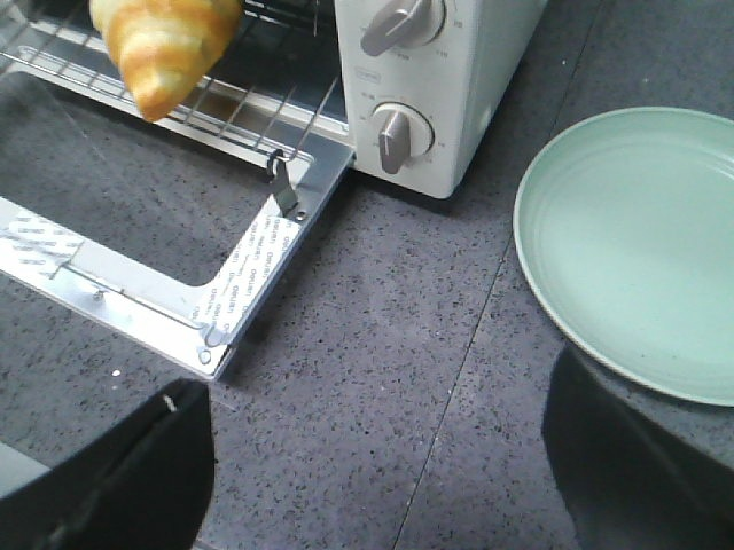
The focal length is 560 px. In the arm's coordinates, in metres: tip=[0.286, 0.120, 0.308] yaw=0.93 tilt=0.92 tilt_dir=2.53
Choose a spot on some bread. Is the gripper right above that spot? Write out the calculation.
Bread: at (164, 42)
Spot straight below the gripper: (395, 534)
Gap right in the image ≈ -0.110 m
Gap up in the image ≈ 0.224 m
Image right, in the arm's axes = (cos(yaw), sin(yaw)) = (cos(0.93), sin(0.93)) = (0.598, 0.802)
Image up, in the arm's axes = (-sin(yaw), cos(yaw)) = (-0.802, 0.598)
Move = gap right × image right + gap up × image up = -0.110 × (0.598, 0.802) + 0.224 × (-0.802, 0.598) = (-0.245, 0.046) m
Goal = tip + move = (0.286, 0.120) + (-0.245, 0.046) = (0.041, 0.166) m
Length of the move = √((-0.245)² + 0.046²) = 0.249 m
Lined up (within 0.02 m)? 0.249 ≥ 0.02, so no
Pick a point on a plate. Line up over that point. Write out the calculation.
Plate: at (625, 201)
Spot straight below the gripper: (395, 534)
Gap right in the image ≈ 0.156 m
Gap up in the image ≈ 0.190 m
Image right, in the arm's axes = (cos(yaw), sin(yaw)) = (cos(0.93), sin(0.93)) = (0.598, 0.802)
Image up, in the arm's axes = (-sin(yaw), cos(yaw)) = (-0.802, 0.598)
Move = gap right × image right + gap up × image up = 0.156 × (0.598, 0.802) + 0.190 × (-0.802, 0.598) = (-0.059, 0.239) m
Goal = tip + move = (0.286, 0.120) + (-0.059, 0.239) = (0.227, 0.359) m
Length of the move = √((-0.059)² + 0.239²) = 0.246 m
Lined up already (within 0.02 m)? 0.246 ≥ 0.02, so no
